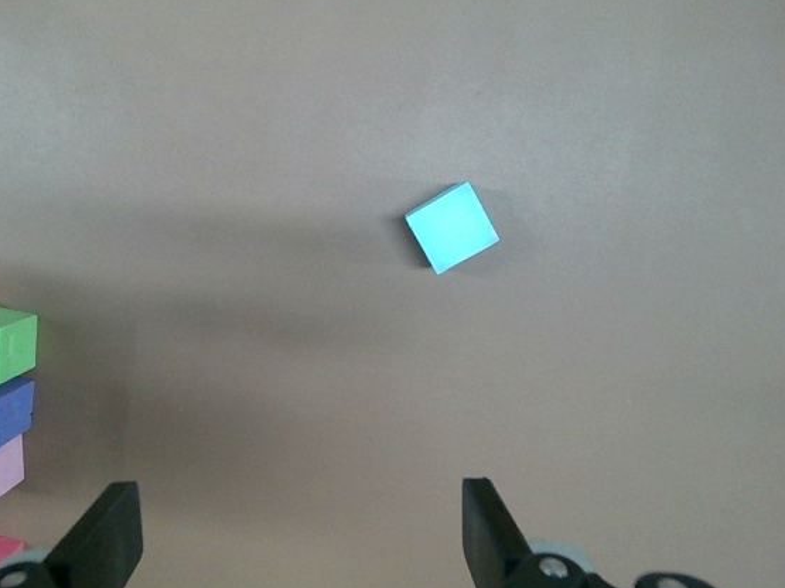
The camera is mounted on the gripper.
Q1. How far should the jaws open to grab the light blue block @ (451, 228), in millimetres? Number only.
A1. 65

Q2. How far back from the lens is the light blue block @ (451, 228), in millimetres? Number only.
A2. 473

